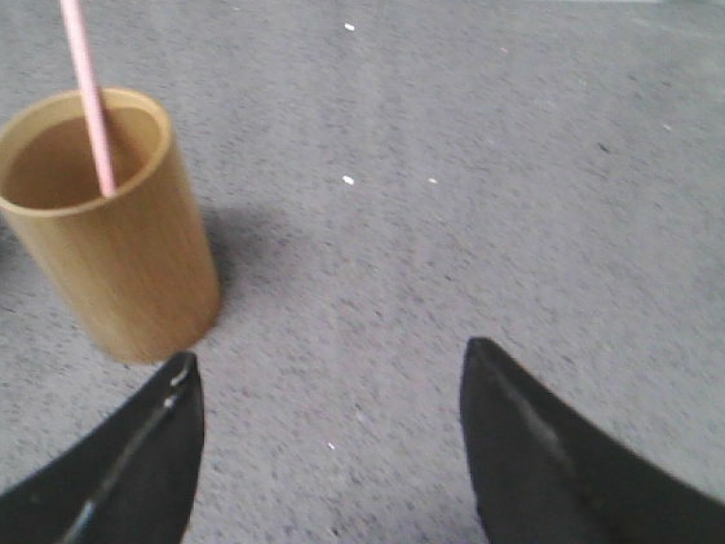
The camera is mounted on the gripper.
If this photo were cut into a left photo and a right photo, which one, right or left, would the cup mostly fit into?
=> Left.
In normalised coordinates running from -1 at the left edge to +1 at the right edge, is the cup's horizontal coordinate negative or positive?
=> Negative.
